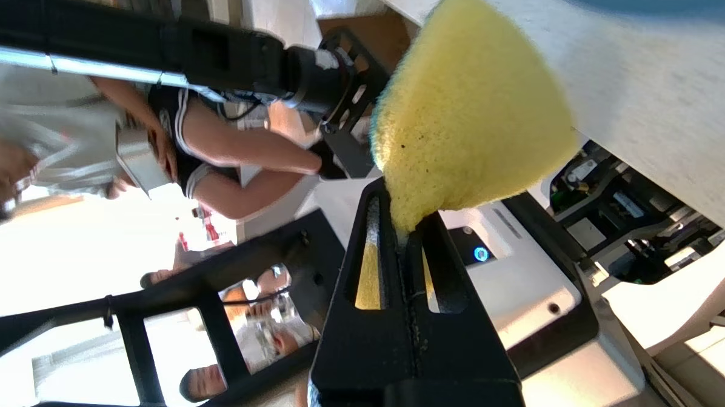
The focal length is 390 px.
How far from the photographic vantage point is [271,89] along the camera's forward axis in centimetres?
48.2

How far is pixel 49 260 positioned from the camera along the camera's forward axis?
3.201 m

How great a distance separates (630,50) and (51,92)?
56.99 inches

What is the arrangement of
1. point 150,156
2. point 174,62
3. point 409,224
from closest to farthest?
point 409,224
point 174,62
point 150,156

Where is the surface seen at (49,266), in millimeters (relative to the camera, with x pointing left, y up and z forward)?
(2640, -534, 3211)

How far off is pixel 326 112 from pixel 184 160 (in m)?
0.933

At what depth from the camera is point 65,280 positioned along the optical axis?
327.8 cm

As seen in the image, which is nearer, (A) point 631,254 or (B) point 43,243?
(A) point 631,254

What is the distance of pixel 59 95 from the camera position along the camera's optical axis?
3.828 ft

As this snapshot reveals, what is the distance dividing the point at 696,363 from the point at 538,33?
1240 mm

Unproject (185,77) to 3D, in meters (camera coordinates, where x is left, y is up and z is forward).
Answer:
(0.191, 0.135, 0.417)

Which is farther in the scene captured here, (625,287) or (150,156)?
(150,156)

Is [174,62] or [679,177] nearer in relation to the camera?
[679,177]

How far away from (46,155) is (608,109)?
151.5 centimetres

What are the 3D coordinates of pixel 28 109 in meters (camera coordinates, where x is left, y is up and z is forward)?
(0.995, 0.278, 1.140)

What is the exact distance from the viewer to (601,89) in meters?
0.287

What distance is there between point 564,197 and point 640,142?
81.4 centimetres

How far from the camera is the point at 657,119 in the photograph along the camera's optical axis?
0.262m

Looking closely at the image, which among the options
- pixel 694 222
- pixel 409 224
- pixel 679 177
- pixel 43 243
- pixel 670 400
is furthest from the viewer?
pixel 43 243

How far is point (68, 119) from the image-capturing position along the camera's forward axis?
1.194 metres

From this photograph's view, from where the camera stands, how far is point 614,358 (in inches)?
13.62

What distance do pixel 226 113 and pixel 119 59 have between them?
916 millimetres

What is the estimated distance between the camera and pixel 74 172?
1.283 metres
